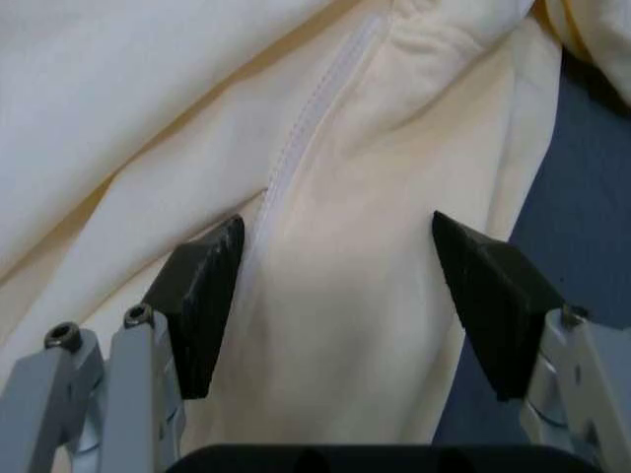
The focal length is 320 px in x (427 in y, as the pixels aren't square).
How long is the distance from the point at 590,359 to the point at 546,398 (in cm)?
2.2

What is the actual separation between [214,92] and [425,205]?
11.5 cm

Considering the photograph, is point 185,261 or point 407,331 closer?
point 185,261

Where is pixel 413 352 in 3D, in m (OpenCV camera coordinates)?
(0.051, 0.043, 0.158)

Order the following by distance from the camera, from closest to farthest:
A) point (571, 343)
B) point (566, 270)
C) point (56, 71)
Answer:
point (571, 343) < point (56, 71) < point (566, 270)

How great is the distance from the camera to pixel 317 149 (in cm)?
16.3

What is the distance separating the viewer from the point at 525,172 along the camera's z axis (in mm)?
194

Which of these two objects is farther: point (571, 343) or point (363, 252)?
point (363, 252)

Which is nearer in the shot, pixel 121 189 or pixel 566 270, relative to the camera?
pixel 121 189

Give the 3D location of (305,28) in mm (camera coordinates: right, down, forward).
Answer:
(-3, -81, 166)

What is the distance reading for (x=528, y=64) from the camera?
20.4 cm

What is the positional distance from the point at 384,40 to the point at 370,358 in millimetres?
124

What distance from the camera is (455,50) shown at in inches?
6.94

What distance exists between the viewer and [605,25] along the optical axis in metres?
0.21

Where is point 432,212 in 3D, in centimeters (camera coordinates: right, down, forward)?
(6.3, -0.9, 16.6)

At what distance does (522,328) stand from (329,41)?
133 mm

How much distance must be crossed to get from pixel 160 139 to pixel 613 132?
311 mm

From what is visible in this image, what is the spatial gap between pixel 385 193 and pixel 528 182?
0.325 feet

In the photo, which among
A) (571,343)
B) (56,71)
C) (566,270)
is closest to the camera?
(571,343)

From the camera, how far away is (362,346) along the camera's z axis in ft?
0.51

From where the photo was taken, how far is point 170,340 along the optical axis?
90 millimetres

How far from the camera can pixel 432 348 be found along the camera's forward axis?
162 millimetres

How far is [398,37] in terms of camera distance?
0.17 meters
